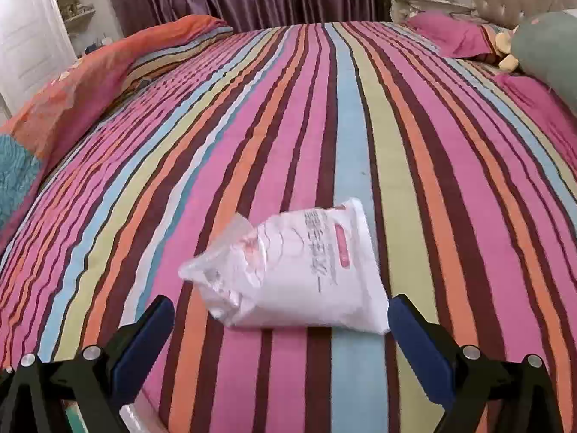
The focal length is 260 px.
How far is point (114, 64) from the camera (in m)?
0.47
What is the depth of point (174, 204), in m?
0.24
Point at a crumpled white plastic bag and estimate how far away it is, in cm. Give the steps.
Pixel: (295, 277)
Edge pixels: (199, 291), (377, 265)
Apparent size = sqrt((377 - 199)^2 + (291 - 265)^2) = 180 px
Real size ≈ 10.3 cm
Distance from the camera = focal length * real size / apparent size = 260 * 10.3 / 180 = 14.9 cm
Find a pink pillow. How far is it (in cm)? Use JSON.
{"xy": [449, 32], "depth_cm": 47.5}
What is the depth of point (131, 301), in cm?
17.6
